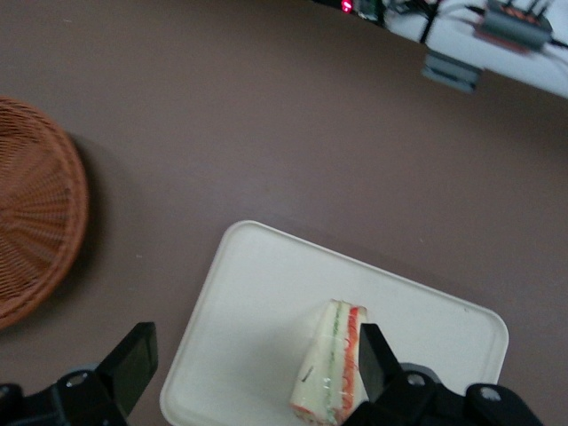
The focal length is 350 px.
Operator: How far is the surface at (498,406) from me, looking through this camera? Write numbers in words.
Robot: four inches
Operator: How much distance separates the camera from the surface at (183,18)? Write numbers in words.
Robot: nineteen inches
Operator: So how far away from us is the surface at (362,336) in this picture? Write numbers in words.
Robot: five inches
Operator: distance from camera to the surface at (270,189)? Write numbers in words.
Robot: eighteen inches
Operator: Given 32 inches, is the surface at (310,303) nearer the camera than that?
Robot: yes
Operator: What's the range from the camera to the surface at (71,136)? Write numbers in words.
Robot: eighteen inches
